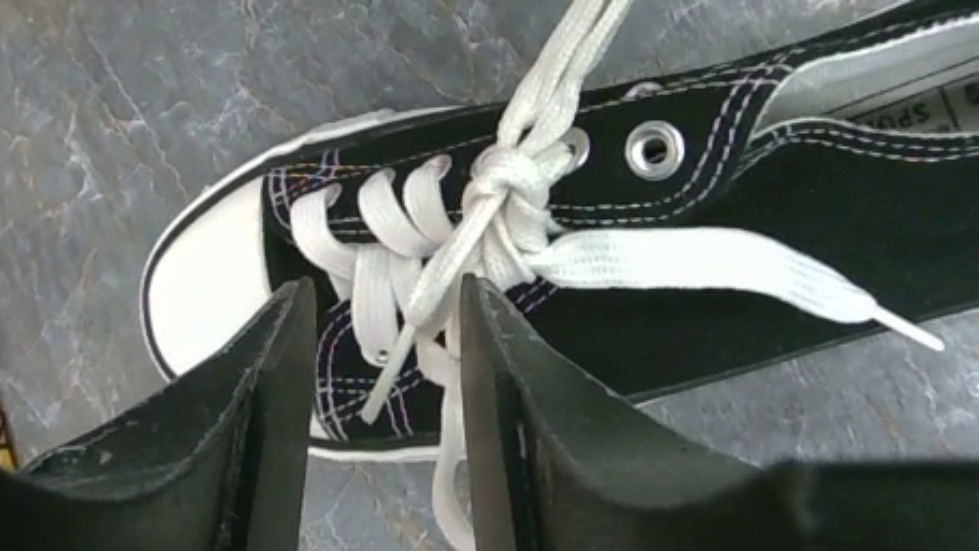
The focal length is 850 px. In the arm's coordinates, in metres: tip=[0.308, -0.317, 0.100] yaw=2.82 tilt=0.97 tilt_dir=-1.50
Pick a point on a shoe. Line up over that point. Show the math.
Shoe: pixel (894, 147)
Going straight down, the gripper lands at: (416, 292)
Error right in the picture ~ 0.078 m
Error up in the picture ~ 0.025 m
Picture right, in the arm's axes = (cos(yaw), sin(yaw)) = (cos(2.82), sin(2.82)) = (-0.949, 0.316)
Picture up, in the arm's axes = (-sin(yaw), cos(yaw)) = (-0.316, -0.949)
Move = error right * picture right + error up * picture up = 0.078 * (-0.949, 0.316) + 0.025 * (-0.316, -0.949) = (-0.082, 0.001) m
Target = tip + move = (0.308, -0.317) + (-0.082, 0.001) = (0.226, -0.316) m
Length of the move = sqrt((-0.082)**2 + 0.001**2) = 0.082 m
Lined up before the move (within 0.02 m)? 0.082 >= 0.02, so no
